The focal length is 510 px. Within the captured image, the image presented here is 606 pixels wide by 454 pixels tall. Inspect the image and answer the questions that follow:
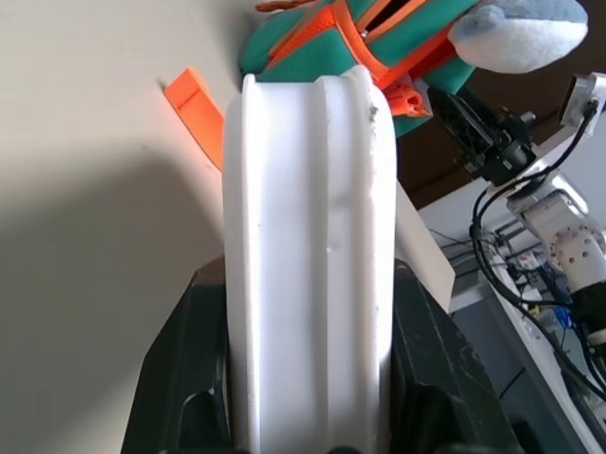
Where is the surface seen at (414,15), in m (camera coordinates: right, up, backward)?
(0.086, 0.164, -0.404)

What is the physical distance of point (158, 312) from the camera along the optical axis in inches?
8.71

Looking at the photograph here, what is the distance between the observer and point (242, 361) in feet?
0.278

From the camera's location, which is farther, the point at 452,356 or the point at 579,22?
the point at 579,22

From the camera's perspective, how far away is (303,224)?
8.4 cm

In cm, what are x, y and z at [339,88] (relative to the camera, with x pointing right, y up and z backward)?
(0.6, 2.3, -8.6)

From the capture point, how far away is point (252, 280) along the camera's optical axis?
0.270ft

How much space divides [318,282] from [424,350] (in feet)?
0.070

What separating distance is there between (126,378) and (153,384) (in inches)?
4.93

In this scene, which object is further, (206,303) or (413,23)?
(413,23)

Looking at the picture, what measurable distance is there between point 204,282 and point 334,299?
3.1 cm

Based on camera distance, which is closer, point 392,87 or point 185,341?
point 185,341

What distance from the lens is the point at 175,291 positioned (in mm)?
238

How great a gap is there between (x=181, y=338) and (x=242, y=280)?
16 mm

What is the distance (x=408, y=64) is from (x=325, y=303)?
1.250 ft

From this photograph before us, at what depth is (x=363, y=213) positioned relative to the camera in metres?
0.083

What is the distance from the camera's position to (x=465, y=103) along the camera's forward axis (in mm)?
493

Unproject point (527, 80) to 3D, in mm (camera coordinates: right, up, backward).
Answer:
(1021, 664, -2391)

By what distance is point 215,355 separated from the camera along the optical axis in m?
0.082

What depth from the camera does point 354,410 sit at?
0.085 metres
